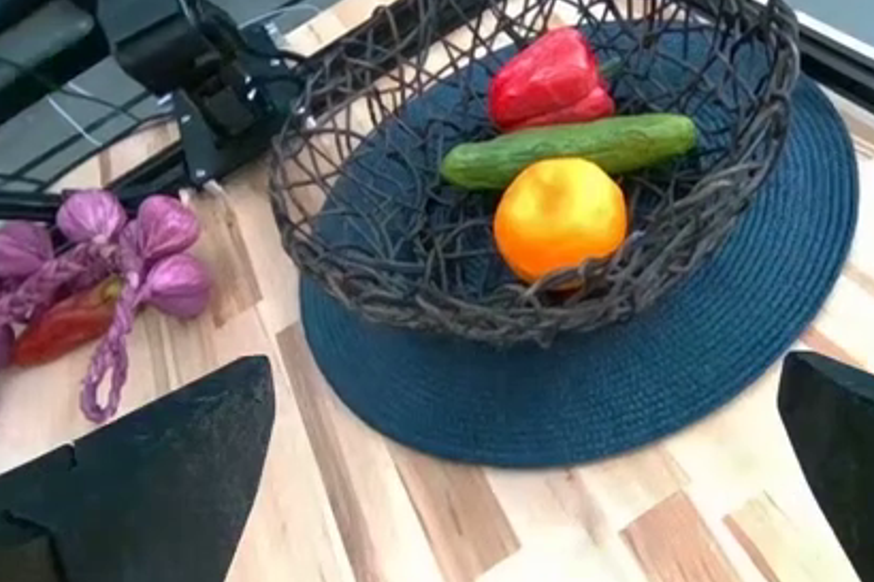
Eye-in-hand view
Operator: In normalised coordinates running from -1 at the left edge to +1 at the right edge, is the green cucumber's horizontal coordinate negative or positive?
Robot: positive
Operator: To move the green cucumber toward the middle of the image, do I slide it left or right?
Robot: left
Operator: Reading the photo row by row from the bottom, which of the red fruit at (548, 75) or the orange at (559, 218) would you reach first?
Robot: the orange
